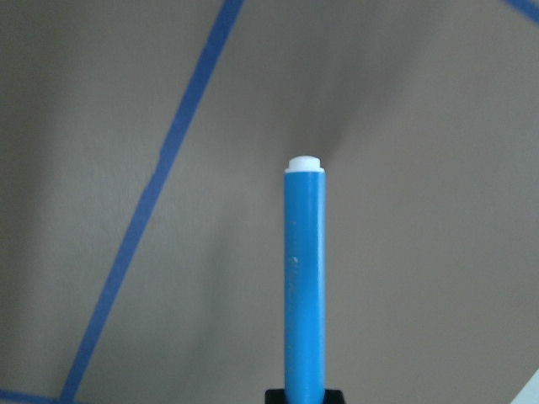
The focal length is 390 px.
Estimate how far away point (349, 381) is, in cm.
35.2
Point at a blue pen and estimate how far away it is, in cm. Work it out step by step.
Pixel: (304, 174)
Edge pixels: (285, 279), (324, 279)
Size in pixels = 324 − 285 = 39 px
Physical size ≈ 1.3 cm
Distance from the camera = focal length × physical size / size in pixels = 390 × 1.3 / 39 = 13.0 cm
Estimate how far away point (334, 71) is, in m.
0.237
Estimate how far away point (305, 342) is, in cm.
13.0
